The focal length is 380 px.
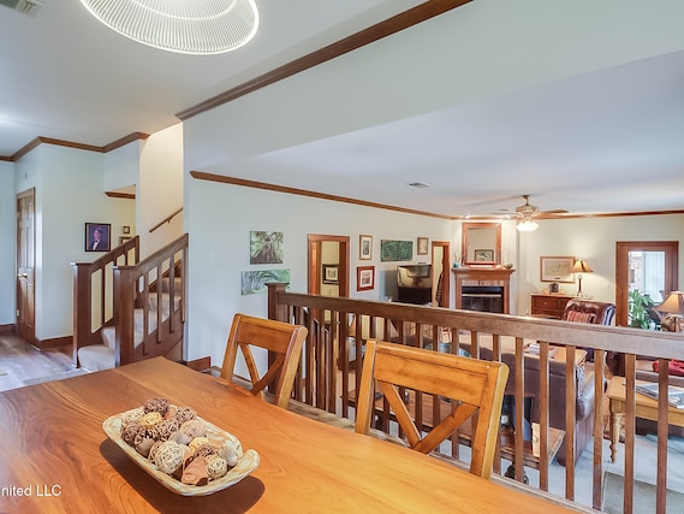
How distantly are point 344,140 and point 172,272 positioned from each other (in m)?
2.16

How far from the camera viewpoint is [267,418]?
1204mm

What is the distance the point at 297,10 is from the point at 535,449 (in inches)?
146

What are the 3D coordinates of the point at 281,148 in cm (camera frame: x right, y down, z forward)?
(-46, -83, 293)

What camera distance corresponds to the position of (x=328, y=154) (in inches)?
120

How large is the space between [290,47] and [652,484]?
14.8 ft

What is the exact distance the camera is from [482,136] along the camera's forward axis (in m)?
2.52

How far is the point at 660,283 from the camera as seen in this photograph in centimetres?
701

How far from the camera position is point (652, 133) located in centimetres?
246

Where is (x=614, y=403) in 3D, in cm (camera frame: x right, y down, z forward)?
(240, 129, 340)

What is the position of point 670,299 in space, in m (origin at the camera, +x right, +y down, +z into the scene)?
(3.91, 0.50, 4.60)

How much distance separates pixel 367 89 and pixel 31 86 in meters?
2.92

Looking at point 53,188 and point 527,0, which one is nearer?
point 527,0

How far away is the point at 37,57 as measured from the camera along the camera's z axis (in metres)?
2.75

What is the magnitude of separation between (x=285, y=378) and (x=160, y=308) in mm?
2634

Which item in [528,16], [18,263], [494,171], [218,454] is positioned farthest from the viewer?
[18,263]

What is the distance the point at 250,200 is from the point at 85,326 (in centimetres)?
223

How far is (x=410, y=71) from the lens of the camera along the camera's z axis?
2.21 m

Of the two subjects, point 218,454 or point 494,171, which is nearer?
point 218,454

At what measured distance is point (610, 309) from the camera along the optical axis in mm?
5865

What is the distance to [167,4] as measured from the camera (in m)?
1.35

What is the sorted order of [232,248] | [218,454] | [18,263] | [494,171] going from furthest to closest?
[18,263] > [232,248] > [494,171] > [218,454]

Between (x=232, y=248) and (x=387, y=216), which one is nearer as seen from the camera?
(x=232, y=248)
